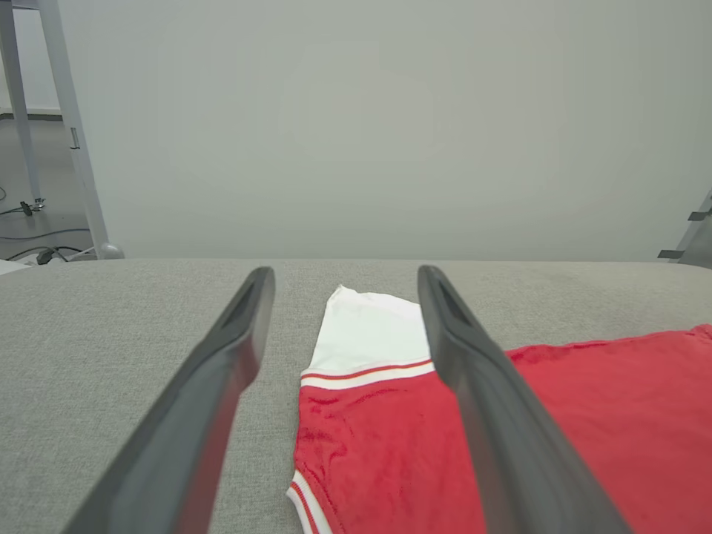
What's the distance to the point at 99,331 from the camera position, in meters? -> About 0.297 meters
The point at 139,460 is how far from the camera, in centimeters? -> About 5.5 centimeters
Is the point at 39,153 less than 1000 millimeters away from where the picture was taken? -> Nope
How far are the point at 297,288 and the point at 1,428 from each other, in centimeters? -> About 25.3 centimeters
